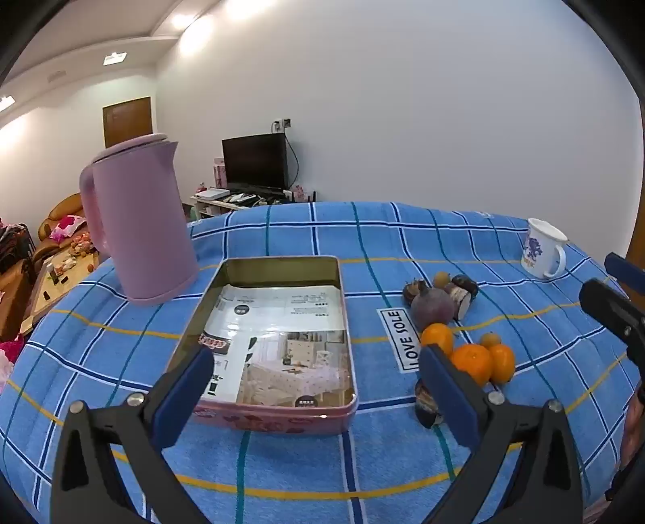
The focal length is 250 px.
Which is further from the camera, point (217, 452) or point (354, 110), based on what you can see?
point (354, 110)

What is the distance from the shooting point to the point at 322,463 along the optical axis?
0.464 feet

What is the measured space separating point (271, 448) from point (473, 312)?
0.927ft

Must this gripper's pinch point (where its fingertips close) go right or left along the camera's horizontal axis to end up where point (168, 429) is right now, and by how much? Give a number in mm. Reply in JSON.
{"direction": "left", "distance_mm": 49}

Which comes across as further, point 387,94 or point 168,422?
point 387,94

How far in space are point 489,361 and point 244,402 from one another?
0.22 m

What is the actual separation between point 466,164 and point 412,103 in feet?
1.48

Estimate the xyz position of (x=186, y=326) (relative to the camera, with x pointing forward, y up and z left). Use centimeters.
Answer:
(20.0, -4.7, 11.8)

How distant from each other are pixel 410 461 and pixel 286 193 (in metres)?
1.72

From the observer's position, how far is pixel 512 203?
3.143 feet

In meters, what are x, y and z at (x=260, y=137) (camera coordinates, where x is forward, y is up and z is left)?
(1.628, 1.050, 0.421)

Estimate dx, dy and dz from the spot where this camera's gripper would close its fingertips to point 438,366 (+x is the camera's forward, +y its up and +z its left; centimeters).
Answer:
(-4.4, -0.2, -5.0)

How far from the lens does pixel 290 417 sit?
0.14m

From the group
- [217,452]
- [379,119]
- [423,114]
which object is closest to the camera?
[217,452]

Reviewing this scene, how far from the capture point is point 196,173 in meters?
2.63

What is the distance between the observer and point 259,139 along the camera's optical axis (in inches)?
64.78

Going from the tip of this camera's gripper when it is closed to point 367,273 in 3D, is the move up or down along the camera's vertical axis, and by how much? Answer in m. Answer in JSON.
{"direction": "up", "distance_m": 0.038}

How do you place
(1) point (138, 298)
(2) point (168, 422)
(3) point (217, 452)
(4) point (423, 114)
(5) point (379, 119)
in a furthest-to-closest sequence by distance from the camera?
(5) point (379, 119)
(4) point (423, 114)
(1) point (138, 298)
(3) point (217, 452)
(2) point (168, 422)

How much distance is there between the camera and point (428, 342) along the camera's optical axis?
0.21 meters

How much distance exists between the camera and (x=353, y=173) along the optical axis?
1488mm

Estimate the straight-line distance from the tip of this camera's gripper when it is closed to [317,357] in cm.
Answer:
10.8

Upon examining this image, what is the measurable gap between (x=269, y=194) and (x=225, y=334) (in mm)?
1668

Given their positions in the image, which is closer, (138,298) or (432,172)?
(138,298)

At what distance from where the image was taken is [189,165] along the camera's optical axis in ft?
8.76

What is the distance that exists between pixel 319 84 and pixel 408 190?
0.94 m

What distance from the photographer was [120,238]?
0.24 m

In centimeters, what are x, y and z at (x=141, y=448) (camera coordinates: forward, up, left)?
(4.1, -4.7, 4.7)
